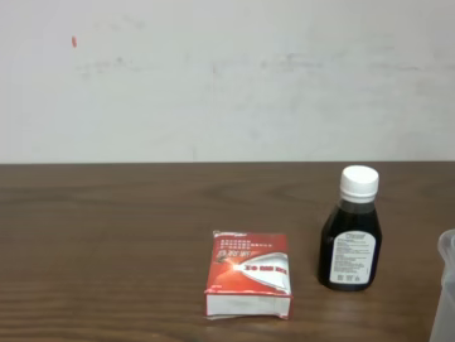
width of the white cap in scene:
29 mm
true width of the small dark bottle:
48 mm
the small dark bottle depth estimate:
341 mm
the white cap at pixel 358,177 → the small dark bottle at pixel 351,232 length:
47 mm
